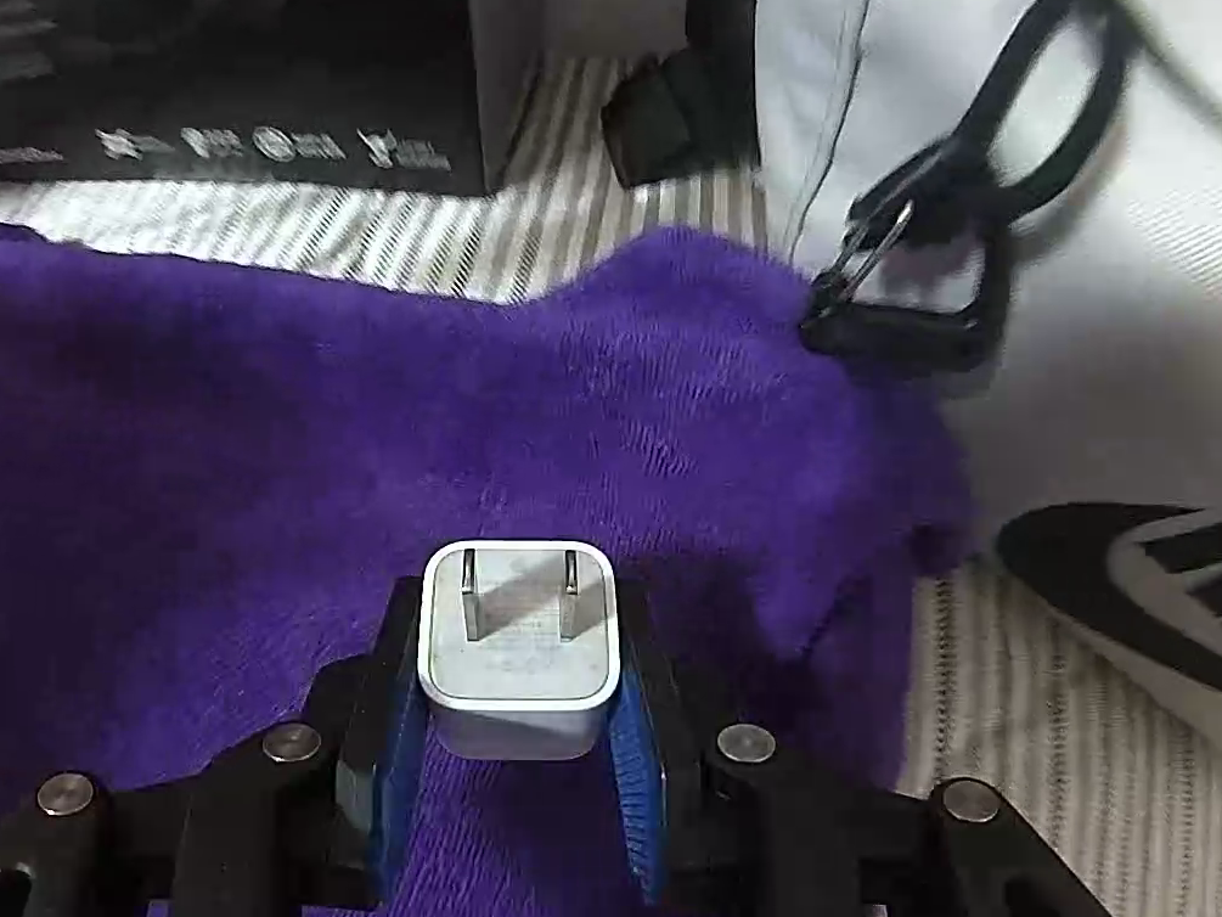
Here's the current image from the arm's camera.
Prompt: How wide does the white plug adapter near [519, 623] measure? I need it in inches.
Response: 1.0 inches.

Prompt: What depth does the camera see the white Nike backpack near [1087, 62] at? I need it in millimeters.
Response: 67 millimeters.

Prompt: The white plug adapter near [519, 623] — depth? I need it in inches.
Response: 3.9 inches.

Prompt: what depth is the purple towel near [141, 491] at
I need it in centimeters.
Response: 15.9 centimeters.

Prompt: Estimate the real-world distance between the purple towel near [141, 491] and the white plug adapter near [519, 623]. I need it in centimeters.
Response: 10.8 centimeters.

